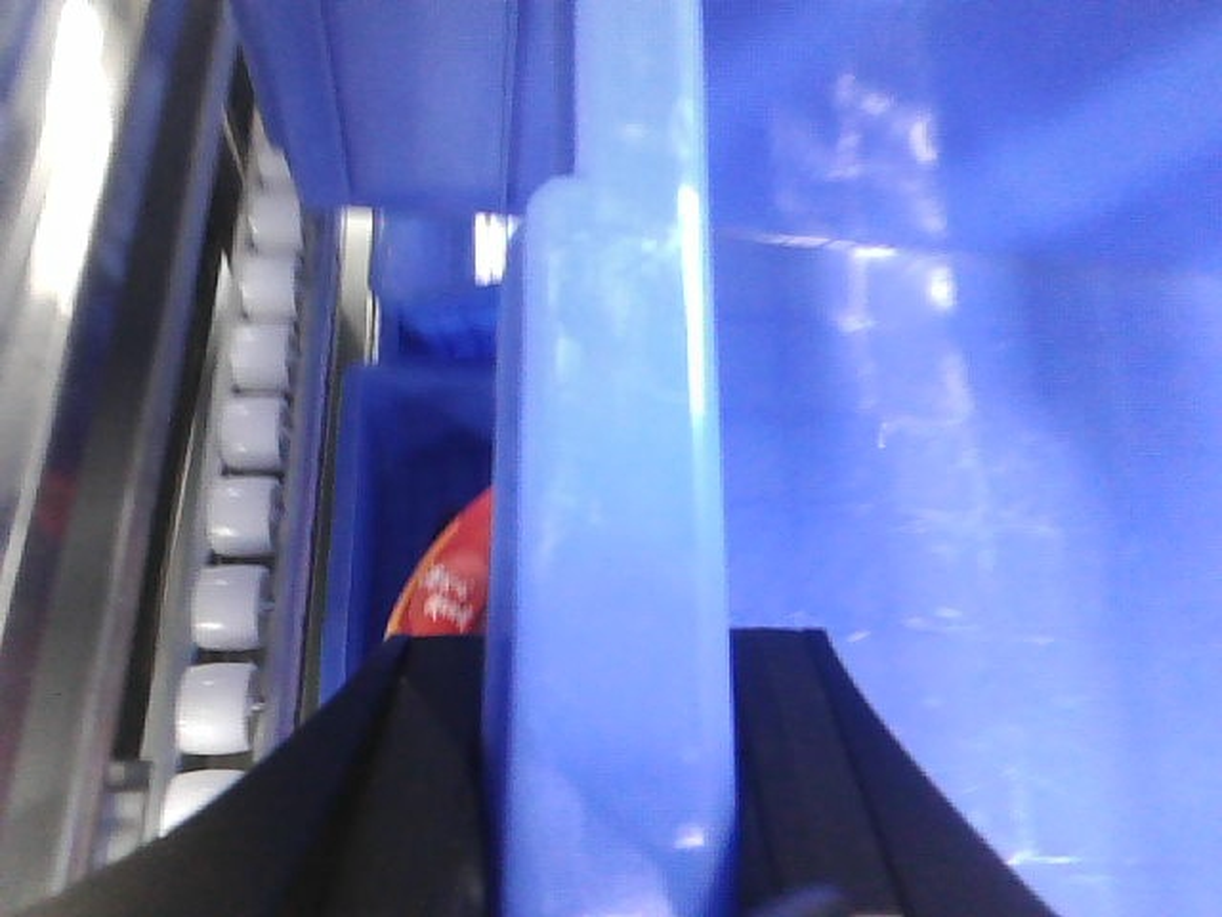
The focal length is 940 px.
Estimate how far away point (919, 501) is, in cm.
29.0
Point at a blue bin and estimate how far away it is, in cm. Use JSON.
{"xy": [611, 480], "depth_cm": 8.8}
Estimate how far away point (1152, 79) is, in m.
0.250
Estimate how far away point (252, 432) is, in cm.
39.7
